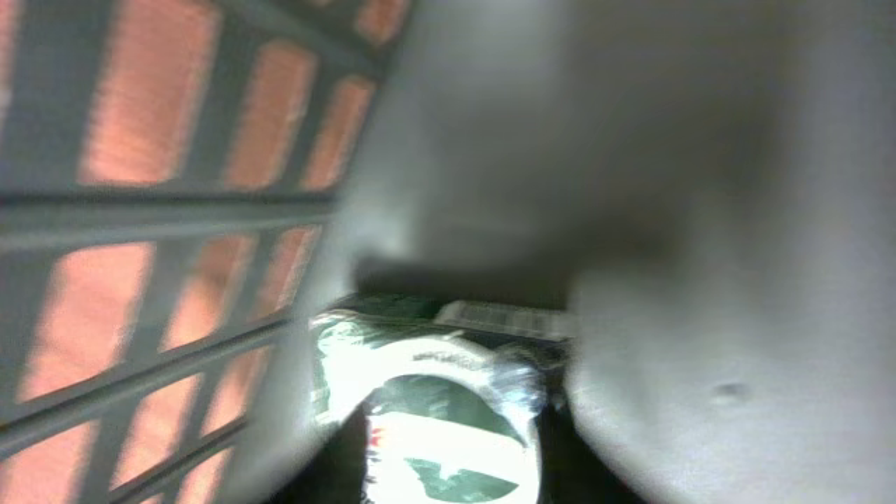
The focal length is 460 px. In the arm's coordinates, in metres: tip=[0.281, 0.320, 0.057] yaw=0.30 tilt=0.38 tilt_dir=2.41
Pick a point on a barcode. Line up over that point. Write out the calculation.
Barcode: pixel (527, 322)
Going straight down, the gripper lands at: (449, 407)
Error right in the image ≈ 0.016 m
Error up in the image ≈ 0.014 m
Image right, in the arm's axes = (cos(yaw), sin(yaw)) = (cos(0.30), sin(0.30)) = (0.955, 0.296)
Image up, in the arm's axes = (-sin(yaw), cos(yaw)) = (-0.296, 0.955)
Move = error right * image right + error up * image up = 0.016 * (0.955, 0.296) + 0.014 * (-0.296, 0.955) = (0.011, 0.018) m
Goal = tip + move = (0.281, 0.320) + (0.011, 0.018) = (0.292, 0.338) m
Length of the move = sqrt(0.011^2 + 0.018^2) = 0.021 m
Lined up to begin with (within 0.02 m)? 0.021 >= 0.02, so no
